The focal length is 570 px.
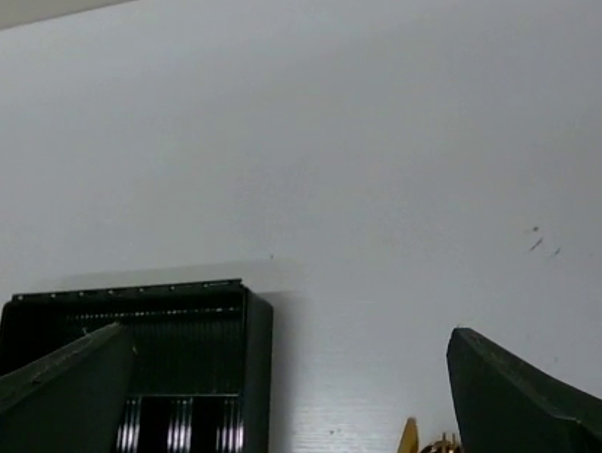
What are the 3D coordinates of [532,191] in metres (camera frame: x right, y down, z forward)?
(0.170, -0.025, 0.417)

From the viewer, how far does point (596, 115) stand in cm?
42.3

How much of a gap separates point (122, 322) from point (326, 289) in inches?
6.90

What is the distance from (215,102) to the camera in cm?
53.5

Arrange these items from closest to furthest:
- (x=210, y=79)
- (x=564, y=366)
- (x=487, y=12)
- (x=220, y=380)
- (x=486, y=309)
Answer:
1. (x=564, y=366)
2. (x=486, y=309)
3. (x=220, y=380)
4. (x=487, y=12)
5. (x=210, y=79)

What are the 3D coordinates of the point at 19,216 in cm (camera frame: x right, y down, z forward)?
(-27.4, -1.0, 55.9)

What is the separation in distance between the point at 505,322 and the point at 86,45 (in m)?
0.501

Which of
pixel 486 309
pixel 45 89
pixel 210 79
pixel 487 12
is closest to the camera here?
pixel 486 309

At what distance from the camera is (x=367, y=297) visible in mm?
425

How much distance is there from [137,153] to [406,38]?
26.4 centimetres

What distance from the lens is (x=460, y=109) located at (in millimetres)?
458

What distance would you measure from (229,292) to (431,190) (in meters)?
0.172

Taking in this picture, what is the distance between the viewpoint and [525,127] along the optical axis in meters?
0.436

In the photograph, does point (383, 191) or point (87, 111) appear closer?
point (383, 191)

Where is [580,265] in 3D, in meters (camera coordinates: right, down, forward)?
(0.193, 0.027, 0.387)

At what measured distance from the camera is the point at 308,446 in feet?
1.308

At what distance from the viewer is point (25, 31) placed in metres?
0.655

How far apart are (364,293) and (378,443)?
108 mm

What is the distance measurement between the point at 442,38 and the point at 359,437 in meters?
0.328

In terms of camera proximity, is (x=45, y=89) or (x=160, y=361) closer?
(x=160, y=361)

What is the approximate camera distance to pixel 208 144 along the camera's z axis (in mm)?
520

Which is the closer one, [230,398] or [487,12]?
[230,398]

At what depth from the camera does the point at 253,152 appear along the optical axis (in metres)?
0.503
